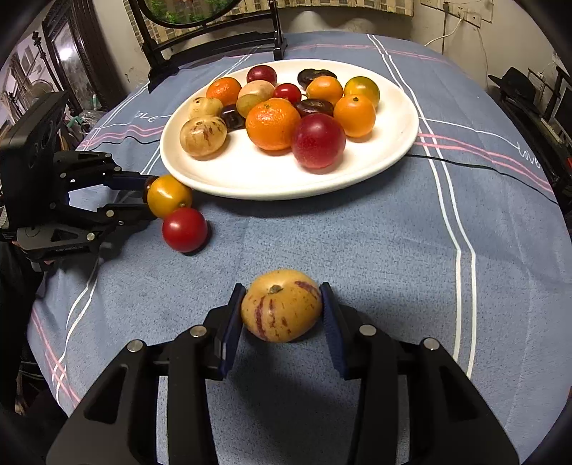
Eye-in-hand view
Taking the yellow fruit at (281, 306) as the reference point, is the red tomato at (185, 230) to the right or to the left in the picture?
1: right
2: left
2

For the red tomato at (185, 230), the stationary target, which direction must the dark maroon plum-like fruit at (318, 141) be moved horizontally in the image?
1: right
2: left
2

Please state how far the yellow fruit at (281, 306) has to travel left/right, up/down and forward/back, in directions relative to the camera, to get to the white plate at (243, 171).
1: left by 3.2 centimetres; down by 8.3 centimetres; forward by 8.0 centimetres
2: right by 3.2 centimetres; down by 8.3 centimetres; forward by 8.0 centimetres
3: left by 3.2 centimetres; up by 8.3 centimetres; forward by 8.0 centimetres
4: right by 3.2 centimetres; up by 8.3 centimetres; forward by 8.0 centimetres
3

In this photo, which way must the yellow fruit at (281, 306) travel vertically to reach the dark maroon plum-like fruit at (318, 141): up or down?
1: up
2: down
1

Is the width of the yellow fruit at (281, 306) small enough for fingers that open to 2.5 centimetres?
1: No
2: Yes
1

